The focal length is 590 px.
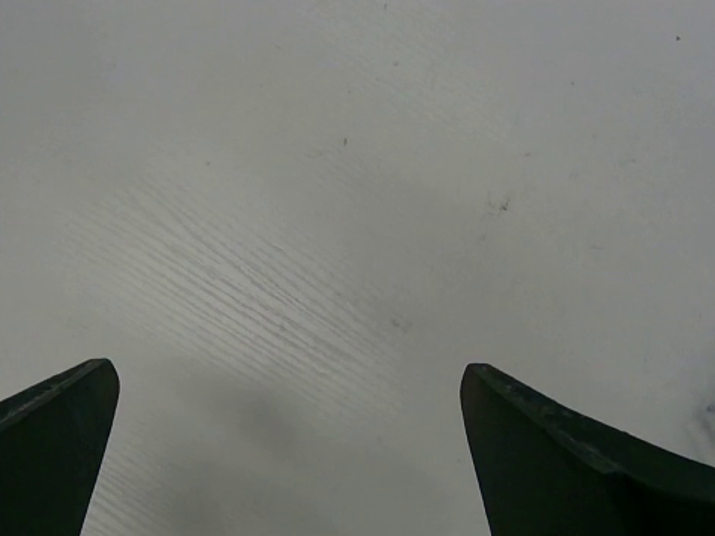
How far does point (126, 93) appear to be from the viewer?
0.295 m

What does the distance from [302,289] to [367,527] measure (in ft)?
0.411

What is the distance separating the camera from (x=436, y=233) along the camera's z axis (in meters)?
0.322

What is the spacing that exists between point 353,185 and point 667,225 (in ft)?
0.616

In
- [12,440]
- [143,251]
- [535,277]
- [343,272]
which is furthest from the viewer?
[535,277]

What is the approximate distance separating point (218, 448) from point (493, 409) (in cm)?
18.9

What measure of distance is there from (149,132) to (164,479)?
173 mm

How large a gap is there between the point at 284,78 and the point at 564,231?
0.576ft

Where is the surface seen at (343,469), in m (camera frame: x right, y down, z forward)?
(-0.007, 0.102, 0.291)

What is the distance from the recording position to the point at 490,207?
0.332 meters

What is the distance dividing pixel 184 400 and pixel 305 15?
0.213 m

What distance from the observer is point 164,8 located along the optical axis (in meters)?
0.306

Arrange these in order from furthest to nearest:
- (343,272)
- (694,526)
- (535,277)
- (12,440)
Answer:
(535,277), (343,272), (12,440), (694,526)

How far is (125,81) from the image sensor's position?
0.970ft

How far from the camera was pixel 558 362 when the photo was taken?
32.8cm

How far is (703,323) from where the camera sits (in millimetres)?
353

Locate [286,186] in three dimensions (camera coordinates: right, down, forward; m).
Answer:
(-0.037, -0.042, 0.307)

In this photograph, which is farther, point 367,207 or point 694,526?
point 367,207

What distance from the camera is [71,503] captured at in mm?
115

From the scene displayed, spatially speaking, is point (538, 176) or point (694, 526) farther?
point (538, 176)

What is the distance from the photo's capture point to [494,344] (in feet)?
1.051

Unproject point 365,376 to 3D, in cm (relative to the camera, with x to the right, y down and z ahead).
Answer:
(0.4, 5.6, 30.1)

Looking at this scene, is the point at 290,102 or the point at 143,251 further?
the point at 290,102
